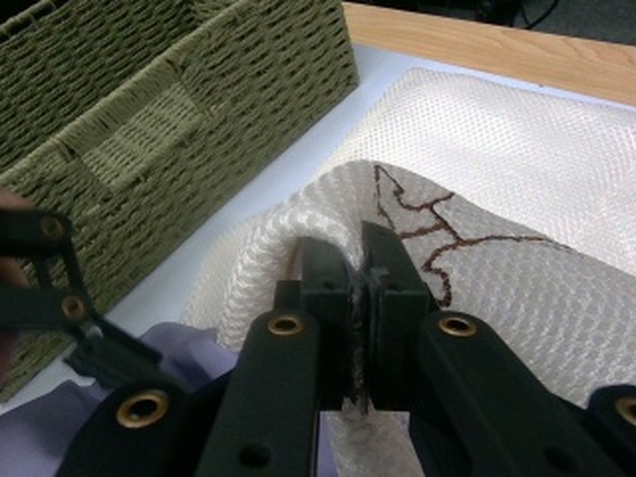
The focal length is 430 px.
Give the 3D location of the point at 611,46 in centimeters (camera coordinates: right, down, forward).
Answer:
(24.7, -16.2, 37.1)

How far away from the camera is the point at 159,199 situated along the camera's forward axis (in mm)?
301

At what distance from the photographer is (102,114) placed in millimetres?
246

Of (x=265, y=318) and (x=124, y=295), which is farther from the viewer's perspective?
(x=124, y=295)

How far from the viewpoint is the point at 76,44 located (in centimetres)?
43.7

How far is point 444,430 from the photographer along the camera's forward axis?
7.1cm

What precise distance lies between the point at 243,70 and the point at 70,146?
128 mm

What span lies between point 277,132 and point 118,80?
251 mm

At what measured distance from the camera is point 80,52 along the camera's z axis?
442 mm

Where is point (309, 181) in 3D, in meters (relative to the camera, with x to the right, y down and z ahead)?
(-0.007, -0.044, 0.337)

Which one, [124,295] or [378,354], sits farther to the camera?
[124,295]

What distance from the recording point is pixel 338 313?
0.082 m

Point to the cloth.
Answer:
(32,438)

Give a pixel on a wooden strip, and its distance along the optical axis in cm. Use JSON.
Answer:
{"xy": [527, 50], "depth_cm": 39.5}

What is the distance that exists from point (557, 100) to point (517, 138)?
0.136 feet

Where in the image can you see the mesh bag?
(527, 179)

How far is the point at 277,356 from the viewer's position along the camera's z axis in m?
0.065

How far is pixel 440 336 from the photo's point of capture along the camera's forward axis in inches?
2.79
